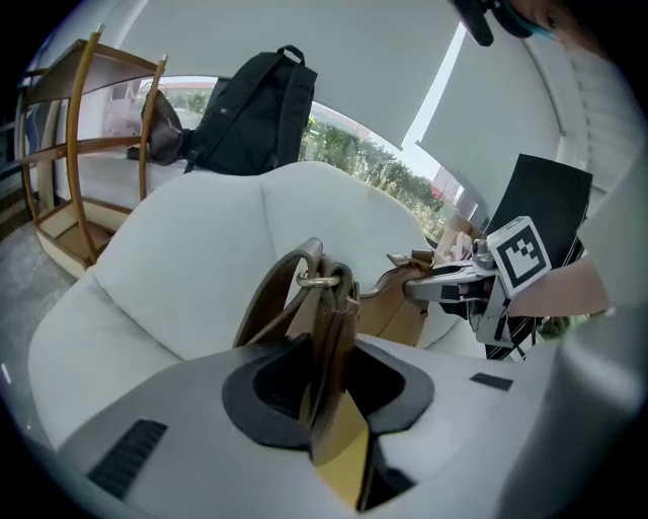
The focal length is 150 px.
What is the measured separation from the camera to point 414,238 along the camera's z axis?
0.371m

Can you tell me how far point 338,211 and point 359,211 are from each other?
0.054 m

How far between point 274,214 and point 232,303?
0.151 metres

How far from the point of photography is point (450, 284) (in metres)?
0.167

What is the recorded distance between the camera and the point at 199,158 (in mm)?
323

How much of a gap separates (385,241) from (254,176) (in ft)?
0.987

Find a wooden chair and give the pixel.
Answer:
(78, 149)

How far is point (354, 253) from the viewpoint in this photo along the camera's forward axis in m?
0.307

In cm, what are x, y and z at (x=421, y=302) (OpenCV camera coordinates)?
(14.5, 6.7, 20.4)

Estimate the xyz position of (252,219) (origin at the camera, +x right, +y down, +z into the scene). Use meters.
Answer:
(-0.108, -0.058, 0.210)

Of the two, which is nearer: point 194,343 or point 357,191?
point 194,343

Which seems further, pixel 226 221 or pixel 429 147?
pixel 429 147

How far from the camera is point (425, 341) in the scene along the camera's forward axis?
0.366m

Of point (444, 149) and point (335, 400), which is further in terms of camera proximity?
point (444, 149)

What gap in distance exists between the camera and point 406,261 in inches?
8.36

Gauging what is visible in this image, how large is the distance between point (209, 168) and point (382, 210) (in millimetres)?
511

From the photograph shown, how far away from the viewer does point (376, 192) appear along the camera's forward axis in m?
0.344

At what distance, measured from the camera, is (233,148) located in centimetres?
34.3
